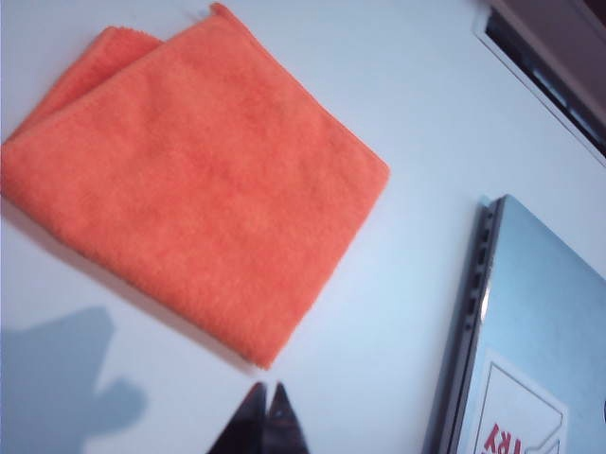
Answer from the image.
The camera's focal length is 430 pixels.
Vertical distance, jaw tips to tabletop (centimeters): 12.1
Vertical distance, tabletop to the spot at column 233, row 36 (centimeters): 1.6
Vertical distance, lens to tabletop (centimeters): 21.3
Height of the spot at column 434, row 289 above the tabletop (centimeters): 0.0
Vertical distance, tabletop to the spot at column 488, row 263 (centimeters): 1.9
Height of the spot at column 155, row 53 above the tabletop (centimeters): 1.5
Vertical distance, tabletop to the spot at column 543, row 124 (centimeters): 0.0
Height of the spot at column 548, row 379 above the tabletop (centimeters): 2.1
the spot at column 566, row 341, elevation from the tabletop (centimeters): 2.1
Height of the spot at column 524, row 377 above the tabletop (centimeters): 2.1
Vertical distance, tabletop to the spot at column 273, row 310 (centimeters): 1.6
